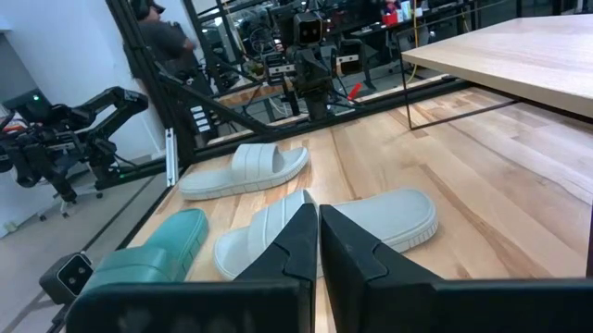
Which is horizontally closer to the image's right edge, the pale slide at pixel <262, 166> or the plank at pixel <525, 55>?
the plank
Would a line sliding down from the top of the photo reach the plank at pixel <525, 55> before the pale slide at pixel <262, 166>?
yes
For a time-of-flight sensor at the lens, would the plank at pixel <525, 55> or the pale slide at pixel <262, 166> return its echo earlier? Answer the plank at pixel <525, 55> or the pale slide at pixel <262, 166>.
the plank
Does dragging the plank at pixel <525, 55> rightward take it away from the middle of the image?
yes
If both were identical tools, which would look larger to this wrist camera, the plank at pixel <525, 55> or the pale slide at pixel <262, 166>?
the plank
